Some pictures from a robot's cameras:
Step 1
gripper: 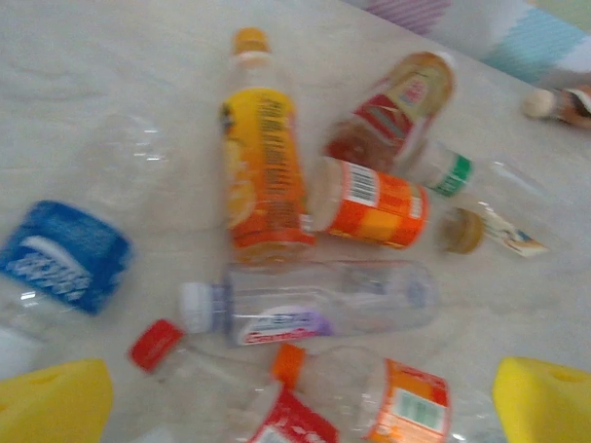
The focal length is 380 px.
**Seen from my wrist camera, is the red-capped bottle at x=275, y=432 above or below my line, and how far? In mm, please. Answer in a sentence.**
The red-capped bottle at x=275, y=432 is 110 mm down.

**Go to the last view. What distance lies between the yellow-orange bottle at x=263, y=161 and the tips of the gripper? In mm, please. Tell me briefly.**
About 193 mm from the yellow-orange bottle at x=263, y=161.

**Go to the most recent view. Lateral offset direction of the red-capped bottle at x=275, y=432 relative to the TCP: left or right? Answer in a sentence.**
Pretty sure it's left.

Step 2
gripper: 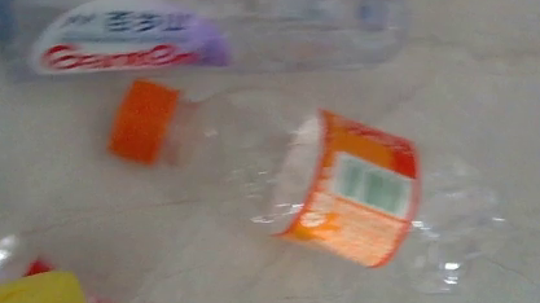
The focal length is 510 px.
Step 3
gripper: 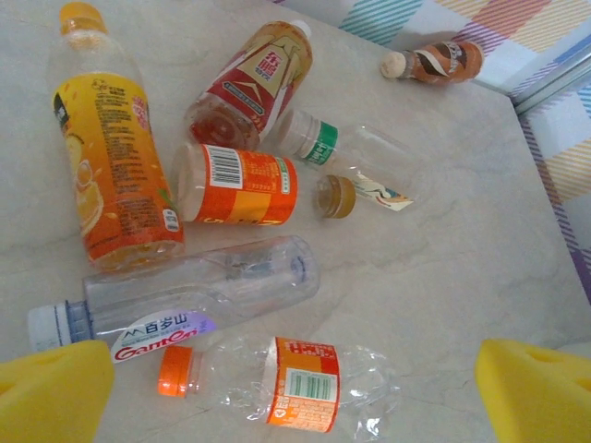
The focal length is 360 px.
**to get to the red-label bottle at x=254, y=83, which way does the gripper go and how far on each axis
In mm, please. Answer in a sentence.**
It's 29 mm left, 45 mm up and 243 mm forward.

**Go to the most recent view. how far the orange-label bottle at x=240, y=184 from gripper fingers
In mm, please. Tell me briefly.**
My estimate: 180 mm.

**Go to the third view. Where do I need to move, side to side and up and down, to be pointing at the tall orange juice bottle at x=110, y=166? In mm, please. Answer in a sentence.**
I'd say 110 mm left and 6 mm up.

